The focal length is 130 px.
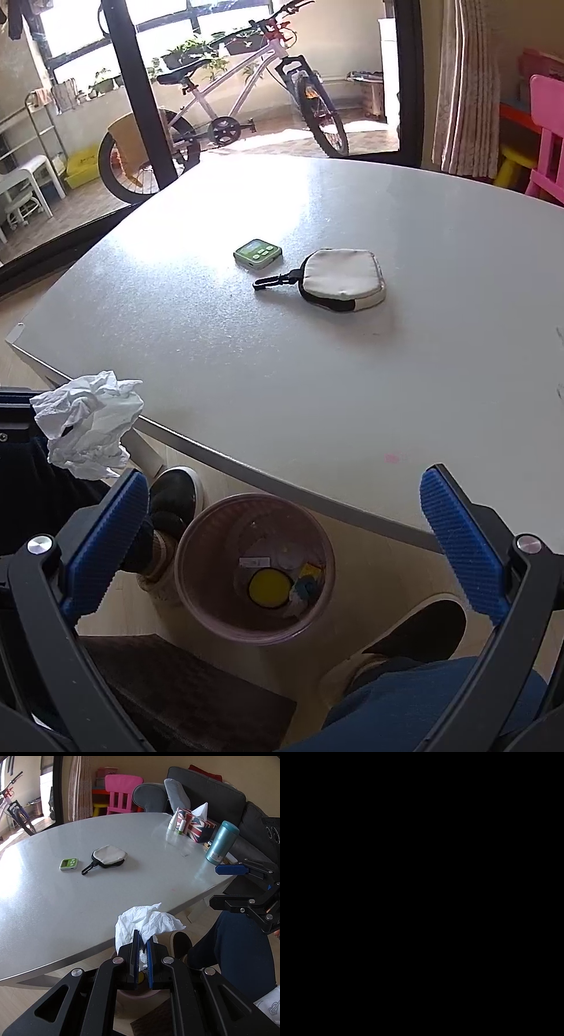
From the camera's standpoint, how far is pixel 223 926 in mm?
267

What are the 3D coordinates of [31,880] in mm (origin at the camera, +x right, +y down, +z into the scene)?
(-278, -43, 253)

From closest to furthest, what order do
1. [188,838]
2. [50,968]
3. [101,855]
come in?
[50,968] < [101,855] < [188,838]

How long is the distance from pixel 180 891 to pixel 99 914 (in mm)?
185

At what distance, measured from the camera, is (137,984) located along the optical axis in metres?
0.067

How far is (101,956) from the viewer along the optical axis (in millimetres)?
591

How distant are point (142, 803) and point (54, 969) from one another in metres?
0.931

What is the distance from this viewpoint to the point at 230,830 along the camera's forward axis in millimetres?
297

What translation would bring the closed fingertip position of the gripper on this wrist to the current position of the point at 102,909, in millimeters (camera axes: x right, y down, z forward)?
(-73, -15, 112)

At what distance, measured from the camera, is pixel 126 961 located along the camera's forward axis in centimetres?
7.9

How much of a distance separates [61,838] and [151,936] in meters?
0.461

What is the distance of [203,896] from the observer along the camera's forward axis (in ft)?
1.073

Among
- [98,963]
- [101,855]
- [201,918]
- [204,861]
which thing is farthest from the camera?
[201,918]

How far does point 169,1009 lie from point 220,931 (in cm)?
36.4

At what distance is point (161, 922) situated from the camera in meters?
0.110

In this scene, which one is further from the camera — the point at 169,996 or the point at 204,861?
the point at 169,996

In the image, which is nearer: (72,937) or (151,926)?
(151,926)

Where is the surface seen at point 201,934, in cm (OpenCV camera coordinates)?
(38.4, 24.2, 74.6)

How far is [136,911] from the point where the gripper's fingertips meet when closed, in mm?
26

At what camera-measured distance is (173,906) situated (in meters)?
0.271

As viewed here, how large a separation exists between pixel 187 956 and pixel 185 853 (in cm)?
41.0

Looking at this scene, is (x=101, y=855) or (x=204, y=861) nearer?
(x=101, y=855)

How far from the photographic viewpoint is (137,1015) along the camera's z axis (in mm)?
427

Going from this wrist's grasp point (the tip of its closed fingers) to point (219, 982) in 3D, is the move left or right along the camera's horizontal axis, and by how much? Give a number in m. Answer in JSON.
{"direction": "right", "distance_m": 0.040}

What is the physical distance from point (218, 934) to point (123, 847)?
35.2 centimetres

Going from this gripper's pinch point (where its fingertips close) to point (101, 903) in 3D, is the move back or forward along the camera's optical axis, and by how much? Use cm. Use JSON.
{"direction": "forward", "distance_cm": 12.0}

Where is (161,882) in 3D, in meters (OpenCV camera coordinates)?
(0.051, -0.031, 0.307)
